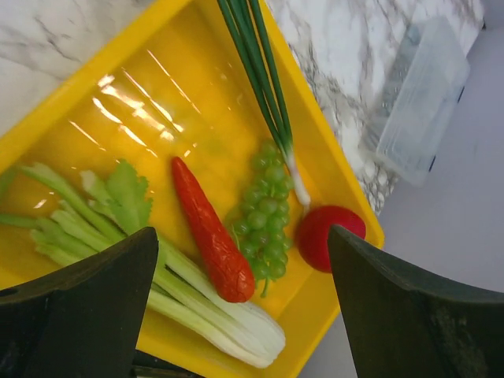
<question>What lateral correction lines the TCP up with the yellow tray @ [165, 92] (inches)? Use signs: + is right.</question>
<answer>-2.6</answer>
<question>How far ahead of the fingertips is the yellow tray, measured along the gripper's pointing direction (inches)?</question>
<answer>5.7</answer>
